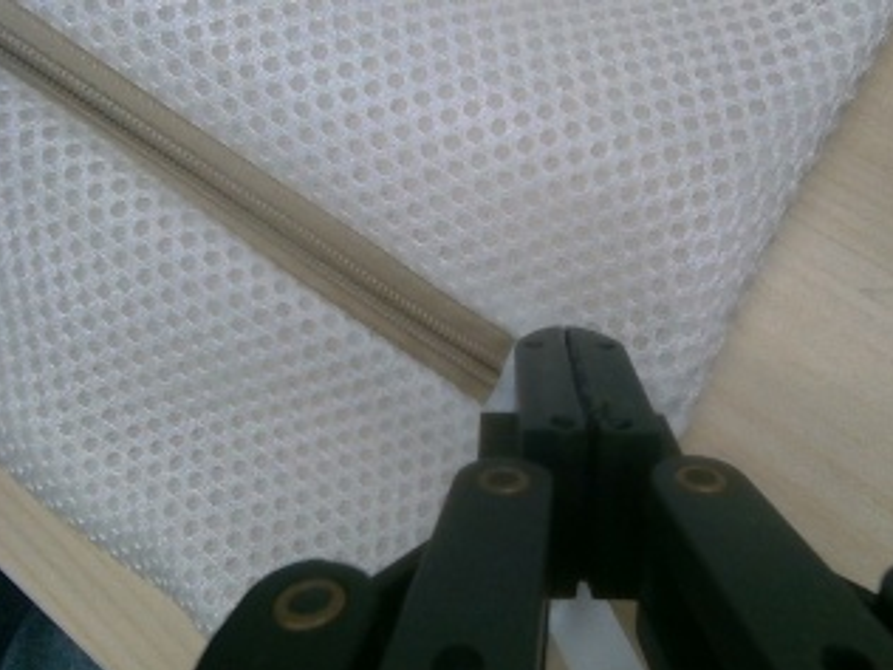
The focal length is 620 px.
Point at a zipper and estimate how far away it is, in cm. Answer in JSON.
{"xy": [289, 230], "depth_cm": 11.7}
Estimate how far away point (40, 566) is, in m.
0.128
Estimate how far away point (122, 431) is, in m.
0.118
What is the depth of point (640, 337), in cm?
10.1
